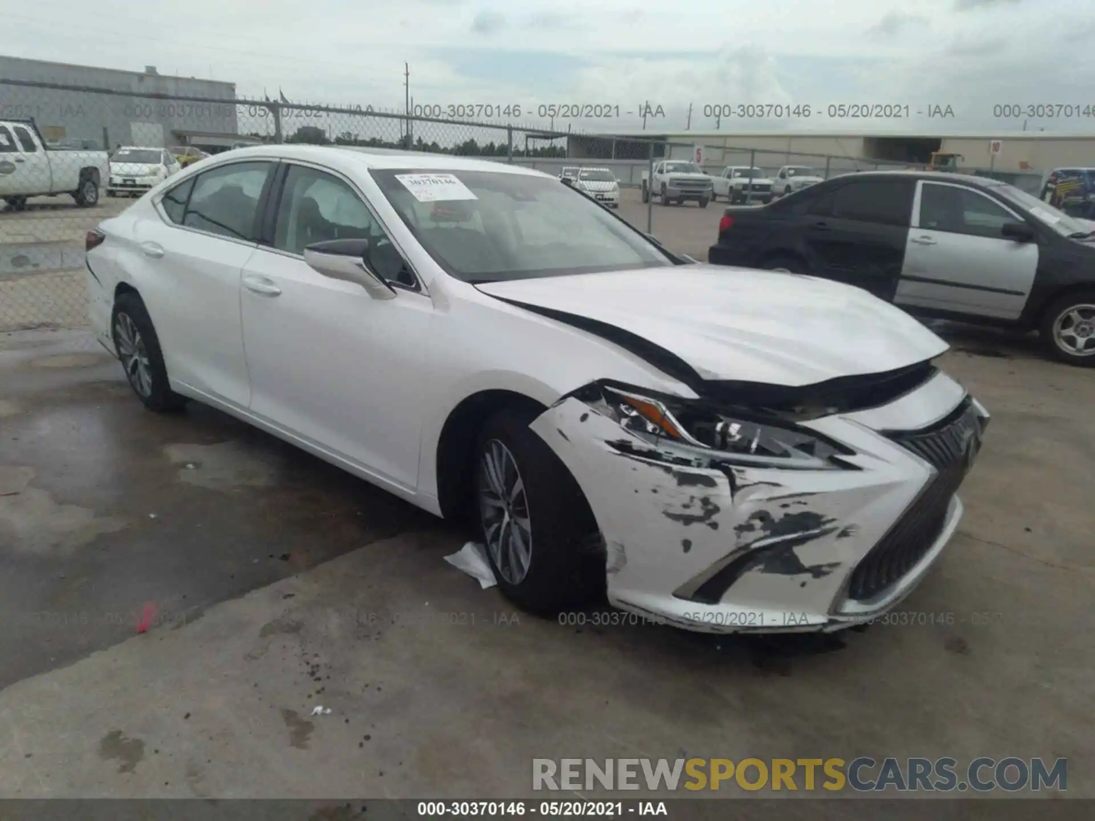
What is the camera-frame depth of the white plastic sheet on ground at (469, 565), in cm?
329.1
